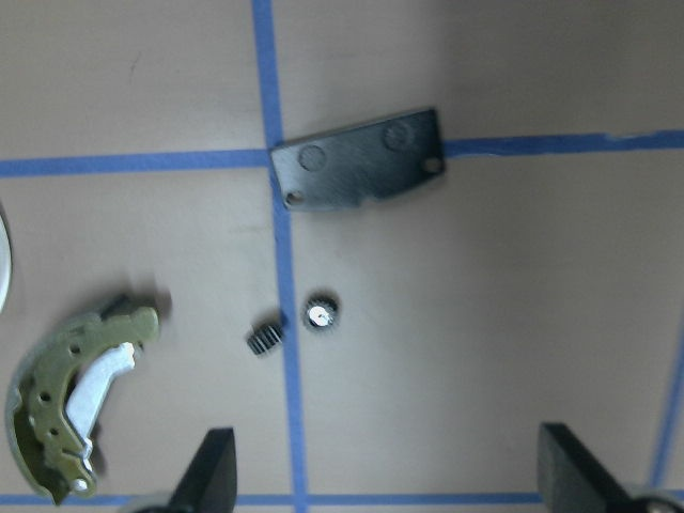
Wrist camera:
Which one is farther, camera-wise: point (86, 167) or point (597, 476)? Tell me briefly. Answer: Point (86, 167).
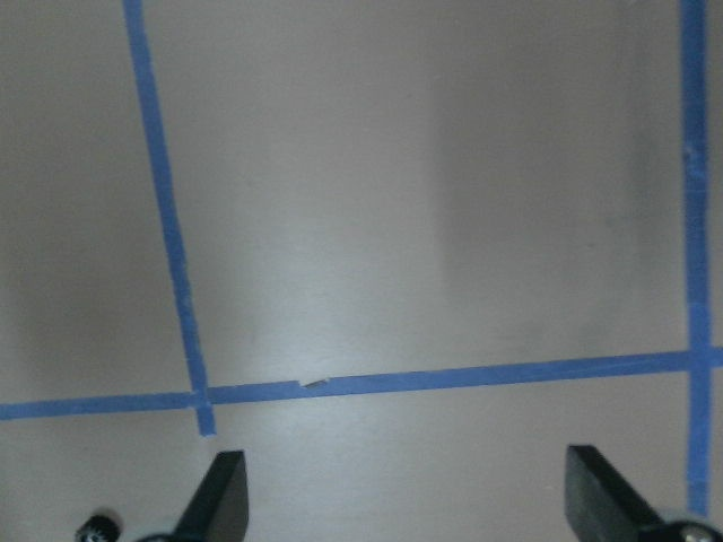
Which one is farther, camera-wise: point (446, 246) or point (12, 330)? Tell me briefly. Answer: Point (12, 330).
